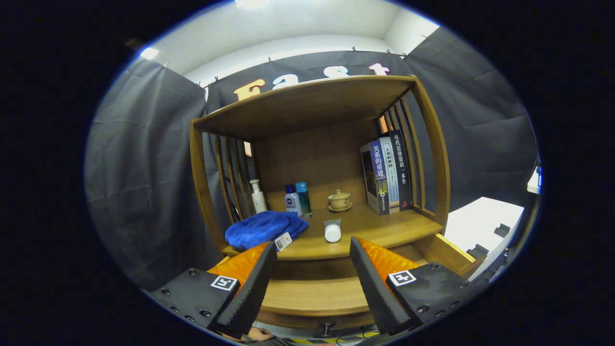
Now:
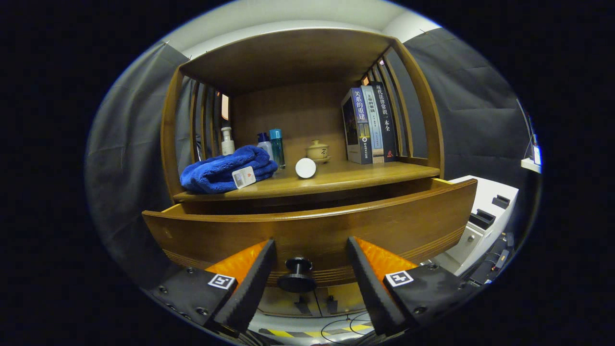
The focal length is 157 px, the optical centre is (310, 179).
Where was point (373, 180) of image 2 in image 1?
[388, 243]
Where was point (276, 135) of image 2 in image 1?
[303, 189]
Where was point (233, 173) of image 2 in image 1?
[275, 240]
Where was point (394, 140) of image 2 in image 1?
[409, 191]
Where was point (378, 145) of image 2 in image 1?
[395, 198]
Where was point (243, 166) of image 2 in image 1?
[281, 233]
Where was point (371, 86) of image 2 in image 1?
[389, 137]
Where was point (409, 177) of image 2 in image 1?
[417, 237]
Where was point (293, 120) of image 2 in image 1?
[315, 166]
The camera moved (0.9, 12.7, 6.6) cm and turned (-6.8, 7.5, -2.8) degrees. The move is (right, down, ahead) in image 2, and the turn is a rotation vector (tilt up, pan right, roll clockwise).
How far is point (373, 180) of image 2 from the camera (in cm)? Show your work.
Match in image 1: (388, 243)
Lens distortion: too large to triangulate
Depth: about 23.5 cm
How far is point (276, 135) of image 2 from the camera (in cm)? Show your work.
Match in image 1: (303, 189)
Lens distortion: too large to triangulate
Depth: about 47.7 cm
